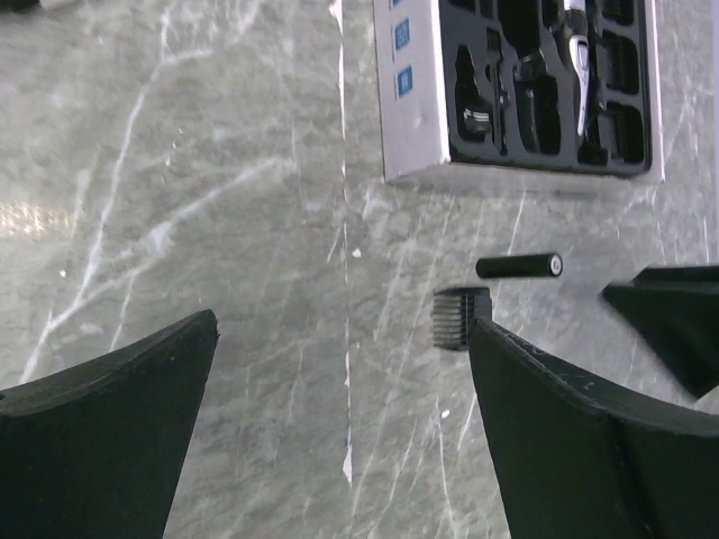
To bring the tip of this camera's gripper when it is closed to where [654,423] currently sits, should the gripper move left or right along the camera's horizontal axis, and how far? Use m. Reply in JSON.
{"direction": "right", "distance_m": 0.049}

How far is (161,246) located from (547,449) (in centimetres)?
20.7

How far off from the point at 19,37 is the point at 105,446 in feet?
0.69

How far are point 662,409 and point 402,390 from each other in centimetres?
24.4

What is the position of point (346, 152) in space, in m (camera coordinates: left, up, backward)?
(0.008, 0.079, -0.290)

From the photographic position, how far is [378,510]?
0.30 m

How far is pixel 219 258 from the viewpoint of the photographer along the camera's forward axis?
0.25 metres

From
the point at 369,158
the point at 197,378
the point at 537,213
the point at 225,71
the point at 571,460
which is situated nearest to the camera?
the point at 571,460

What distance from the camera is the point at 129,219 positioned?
22.2cm

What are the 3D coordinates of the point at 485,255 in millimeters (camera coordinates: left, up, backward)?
(-104, 14, -358)

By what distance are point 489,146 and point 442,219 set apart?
0.226ft

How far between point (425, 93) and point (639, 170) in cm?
24.2

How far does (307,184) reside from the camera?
275 mm

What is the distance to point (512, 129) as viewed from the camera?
297 mm

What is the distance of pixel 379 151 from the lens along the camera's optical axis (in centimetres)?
30.4

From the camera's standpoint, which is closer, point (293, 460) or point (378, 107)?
point (293, 460)

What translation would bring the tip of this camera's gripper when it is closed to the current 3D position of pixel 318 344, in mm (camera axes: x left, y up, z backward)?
(19, -28, -128)

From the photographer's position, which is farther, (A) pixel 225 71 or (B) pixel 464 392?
(B) pixel 464 392

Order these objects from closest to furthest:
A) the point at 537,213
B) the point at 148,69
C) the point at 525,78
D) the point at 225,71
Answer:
the point at 148,69 → the point at 225,71 → the point at 525,78 → the point at 537,213

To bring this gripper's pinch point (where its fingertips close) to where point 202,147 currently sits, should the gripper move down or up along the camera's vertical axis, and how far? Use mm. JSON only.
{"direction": "up", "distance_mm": 87}

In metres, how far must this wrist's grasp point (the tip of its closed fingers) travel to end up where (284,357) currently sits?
0.13

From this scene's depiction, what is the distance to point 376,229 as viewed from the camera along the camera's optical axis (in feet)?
0.99

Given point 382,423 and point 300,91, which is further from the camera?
point 382,423

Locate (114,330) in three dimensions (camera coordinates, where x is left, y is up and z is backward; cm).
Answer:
(12.2, -2.9, -21.8)

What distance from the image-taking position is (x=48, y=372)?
204mm

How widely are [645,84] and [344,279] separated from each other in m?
0.34

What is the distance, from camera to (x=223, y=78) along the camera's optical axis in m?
0.25
